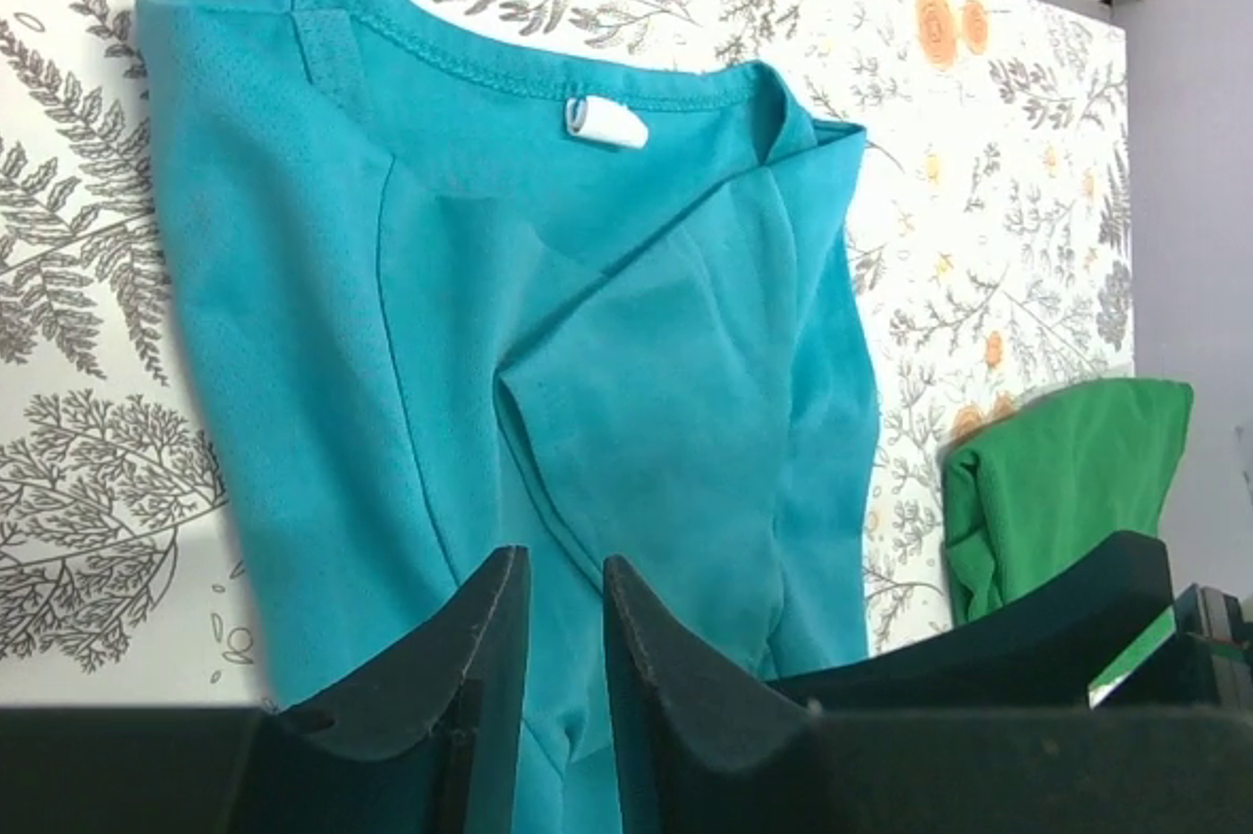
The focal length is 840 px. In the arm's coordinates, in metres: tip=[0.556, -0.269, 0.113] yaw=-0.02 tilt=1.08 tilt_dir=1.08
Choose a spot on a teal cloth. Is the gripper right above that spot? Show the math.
Teal cloth: at (478, 329)
Spot straight below the gripper: (375, 549)
Offset right in the picture: about 0.027 m
Offset up in the picture: about 0.057 m
Picture right, in the arm's axes = (cos(yaw), sin(yaw)) = (cos(-0.02), sin(-0.02)) = (1.000, -0.020)
Picture up, in the arm's axes = (-sin(yaw), cos(yaw)) = (0.020, 1.000)
Move = offset right * picture right + offset up * picture up = 0.027 * (1.000, -0.020) + 0.057 * (0.020, 1.000) = (0.028, 0.056) m
Target = tip + move = (0.556, -0.269) + (0.028, 0.056) = (0.584, -0.213) m
Distance to move = sqrt(0.028^2 + 0.056^2) = 0.063 m
Lined up (within 0.02 m)? 0.063 >= 0.02, so no
